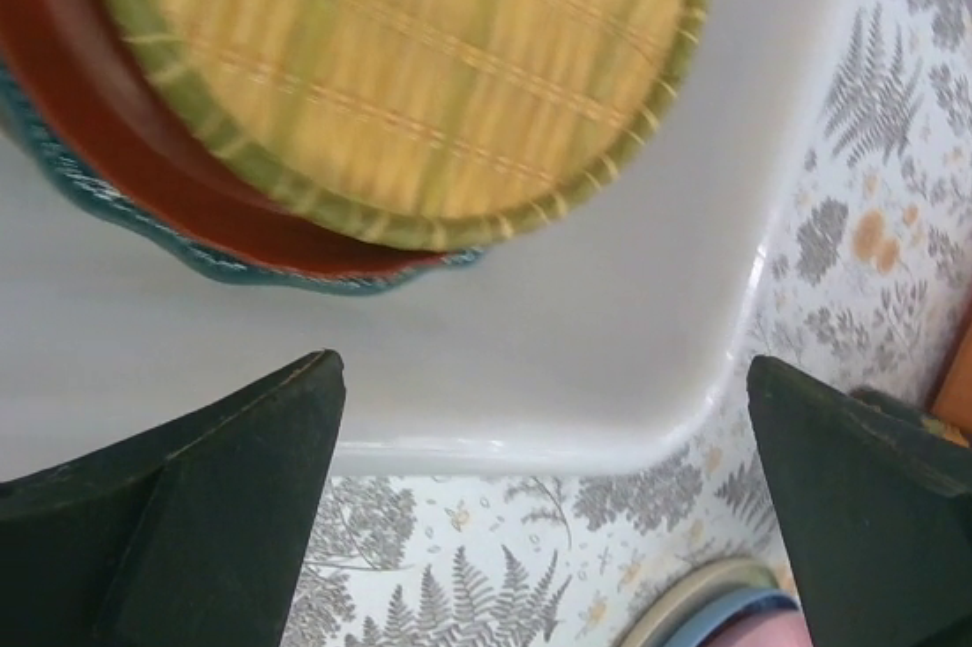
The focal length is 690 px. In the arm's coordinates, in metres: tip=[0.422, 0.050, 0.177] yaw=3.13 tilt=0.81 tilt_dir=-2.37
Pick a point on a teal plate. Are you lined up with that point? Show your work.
Teal plate: at (60, 164)
Spot straight below the gripper: (395, 276)
Gap right in the picture ≈ -0.076 m
Gap up in the picture ≈ 0.039 m
Picture right, in the arm's axes = (cos(yaw), sin(yaw)) = (cos(3.13), sin(3.13)) = (-1.000, 0.012)
Picture up, in the arm's axes = (-sin(yaw), cos(yaw)) = (-0.012, -1.000)
Move = gap right × picture right + gap up × picture up = -0.076 × (-1.000, 0.012) + 0.039 × (-0.012, -1.000) = (0.076, -0.040) m
Target = tip + move = (0.422, 0.050) + (0.076, -0.040) = (0.498, 0.010) m
Length of the move = √(0.076² + (-0.040)²) = 0.086 m
Lined up (within 0.02 m)? 0.086 ≥ 0.02, so no
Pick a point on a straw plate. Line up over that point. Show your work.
Straw plate: at (429, 48)
Spot straight below the gripper: (395, 276)
Gap right in the picture ≈ 0.017 m
Gap up in the picture ≈ 0.064 m
Picture right, in the arm's axes = (cos(yaw), sin(yaw)) = (cos(3.13), sin(3.13)) = (-1.000, 0.012)
Picture up, in the arm's axes = (-sin(yaw), cos(yaw)) = (-0.012, -1.000)
Move = gap right × picture right + gap up × picture up = 0.017 × (-1.000, 0.012) + 0.064 × (-0.012, -1.000) = (-0.018, -0.064) m
Target = tip + move = (0.422, 0.050) + (-0.018, -0.064) = (0.404, -0.014) m
Length of the move = √((-0.018)² + (-0.064)²) = 0.066 m
Already lined up (within 0.02 m)? 0.066 ≥ 0.02, so no
